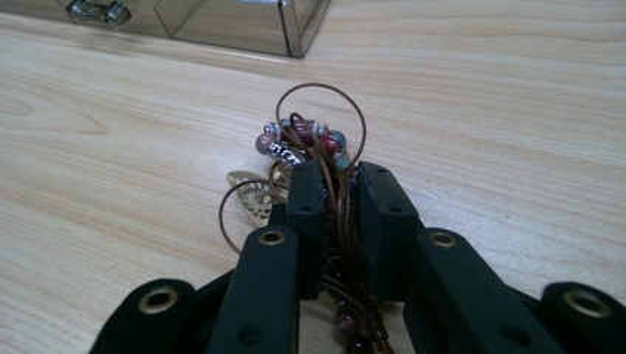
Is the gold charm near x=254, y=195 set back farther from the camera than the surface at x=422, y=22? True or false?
False.

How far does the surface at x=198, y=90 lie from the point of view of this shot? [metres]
0.154

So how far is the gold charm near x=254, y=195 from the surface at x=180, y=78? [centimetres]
9.2

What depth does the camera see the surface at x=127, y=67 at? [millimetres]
170

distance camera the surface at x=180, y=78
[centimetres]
16.0

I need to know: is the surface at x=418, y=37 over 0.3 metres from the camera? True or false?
False.

